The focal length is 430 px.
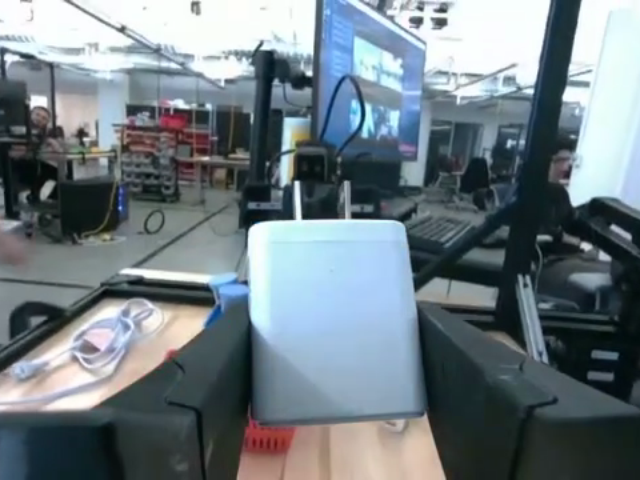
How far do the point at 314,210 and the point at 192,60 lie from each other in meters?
4.949

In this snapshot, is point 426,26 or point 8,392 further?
point 426,26

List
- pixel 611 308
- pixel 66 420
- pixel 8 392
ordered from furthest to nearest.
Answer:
pixel 611 308 > pixel 8 392 > pixel 66 420

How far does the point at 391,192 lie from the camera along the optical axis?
139.6 centimetres

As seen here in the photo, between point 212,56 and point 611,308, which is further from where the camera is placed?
point 212,56

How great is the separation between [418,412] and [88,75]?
5.644 metres

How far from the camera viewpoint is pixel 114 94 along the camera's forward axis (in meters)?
4.807

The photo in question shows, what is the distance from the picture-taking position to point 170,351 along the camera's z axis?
0.580 m

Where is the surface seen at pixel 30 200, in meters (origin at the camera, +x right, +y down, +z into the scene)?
(-2.726, -0.370, 3.883)

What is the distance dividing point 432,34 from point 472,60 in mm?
524

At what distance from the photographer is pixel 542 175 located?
70.7cm

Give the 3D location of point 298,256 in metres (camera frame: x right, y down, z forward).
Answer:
(-0.005, 0.004, 0.093)

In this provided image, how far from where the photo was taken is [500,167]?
4.976 meters

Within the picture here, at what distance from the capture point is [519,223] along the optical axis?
72.6 centimetres

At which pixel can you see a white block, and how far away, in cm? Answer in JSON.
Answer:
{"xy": [335, 320], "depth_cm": 9.0}

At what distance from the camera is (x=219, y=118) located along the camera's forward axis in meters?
5.046

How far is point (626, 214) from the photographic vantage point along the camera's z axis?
0.764 metres

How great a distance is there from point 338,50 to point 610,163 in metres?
3.452
